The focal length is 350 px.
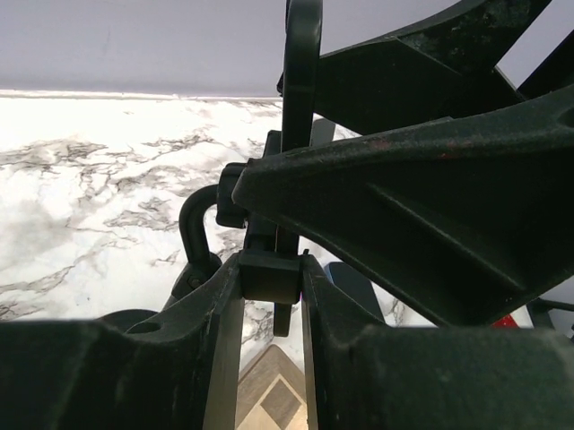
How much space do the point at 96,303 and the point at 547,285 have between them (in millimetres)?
311

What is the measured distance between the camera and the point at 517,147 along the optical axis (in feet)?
0.234

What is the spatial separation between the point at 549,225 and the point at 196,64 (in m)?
0.491

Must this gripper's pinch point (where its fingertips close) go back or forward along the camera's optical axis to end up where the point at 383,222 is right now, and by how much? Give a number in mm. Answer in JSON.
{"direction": "back", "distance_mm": 54}

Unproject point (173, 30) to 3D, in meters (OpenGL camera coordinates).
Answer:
(-0.139, 0.225, -0.416)

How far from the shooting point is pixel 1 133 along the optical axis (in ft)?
1.074

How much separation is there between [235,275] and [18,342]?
0.285 ft

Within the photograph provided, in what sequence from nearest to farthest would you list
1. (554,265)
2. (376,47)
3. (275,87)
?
(554,265)
(376,47)
(275,87)

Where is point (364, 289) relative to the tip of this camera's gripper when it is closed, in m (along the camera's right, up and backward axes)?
(0.108, -0.076, -0.324)

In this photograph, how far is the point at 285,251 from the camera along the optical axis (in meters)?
0.133

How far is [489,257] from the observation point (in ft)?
0.293

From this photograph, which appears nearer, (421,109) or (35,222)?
(421,109)

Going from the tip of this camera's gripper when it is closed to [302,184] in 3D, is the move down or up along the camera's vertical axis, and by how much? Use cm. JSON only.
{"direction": "up", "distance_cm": 2.8}

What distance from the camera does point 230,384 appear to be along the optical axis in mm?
97

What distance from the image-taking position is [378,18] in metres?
0.629

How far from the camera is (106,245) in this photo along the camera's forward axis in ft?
1.062

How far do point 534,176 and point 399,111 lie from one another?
9.0cm

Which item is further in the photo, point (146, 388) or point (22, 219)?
point (22, 219)

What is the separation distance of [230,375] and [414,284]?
5.9 cm

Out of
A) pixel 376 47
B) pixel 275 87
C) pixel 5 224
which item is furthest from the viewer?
pixel 275 87

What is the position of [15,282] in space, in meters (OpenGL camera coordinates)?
(-0.212, -0.049, -0.269)

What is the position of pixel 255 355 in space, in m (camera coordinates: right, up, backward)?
(-0.034, -0.134, -0.345)

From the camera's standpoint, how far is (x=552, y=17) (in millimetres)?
642

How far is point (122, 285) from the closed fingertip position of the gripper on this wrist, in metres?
0.221

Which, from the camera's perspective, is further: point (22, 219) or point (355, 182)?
point (22, 219)

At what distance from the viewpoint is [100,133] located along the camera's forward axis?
0.389 m

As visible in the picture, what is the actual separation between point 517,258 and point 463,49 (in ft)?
0.305
